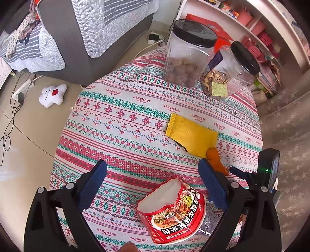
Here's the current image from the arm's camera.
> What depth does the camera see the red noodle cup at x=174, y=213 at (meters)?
About 0.140 meters.
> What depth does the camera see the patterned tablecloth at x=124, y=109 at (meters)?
About 0.252 meters.
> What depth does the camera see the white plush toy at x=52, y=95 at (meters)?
About 0.418 meters.
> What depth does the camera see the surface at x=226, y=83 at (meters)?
About 0.242 meters.
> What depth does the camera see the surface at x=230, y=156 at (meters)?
About 0.269 meters.
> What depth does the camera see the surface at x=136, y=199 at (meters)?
About 0.203 meters.
